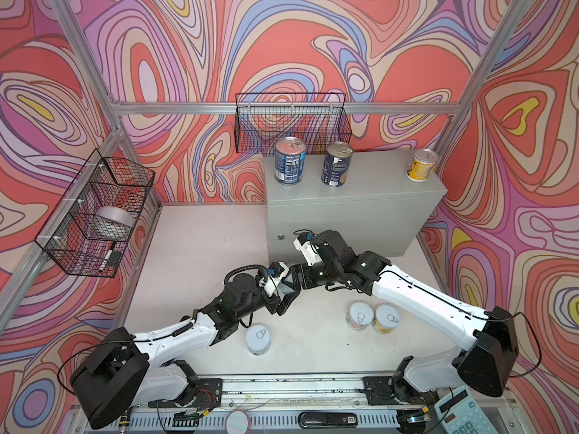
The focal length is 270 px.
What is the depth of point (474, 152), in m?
0.876
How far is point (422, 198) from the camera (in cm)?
80.7
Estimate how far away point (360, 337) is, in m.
0.851
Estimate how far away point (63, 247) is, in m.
0.673
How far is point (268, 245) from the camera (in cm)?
97.4
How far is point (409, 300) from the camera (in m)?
0.494
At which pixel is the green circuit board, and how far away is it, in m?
(185, 418), 0.714 m
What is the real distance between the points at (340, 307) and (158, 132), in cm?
93.1
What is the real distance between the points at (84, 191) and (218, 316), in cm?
51.6
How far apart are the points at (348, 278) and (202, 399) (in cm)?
53.2
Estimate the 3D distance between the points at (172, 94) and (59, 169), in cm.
42.7
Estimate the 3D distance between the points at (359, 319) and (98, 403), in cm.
68.9
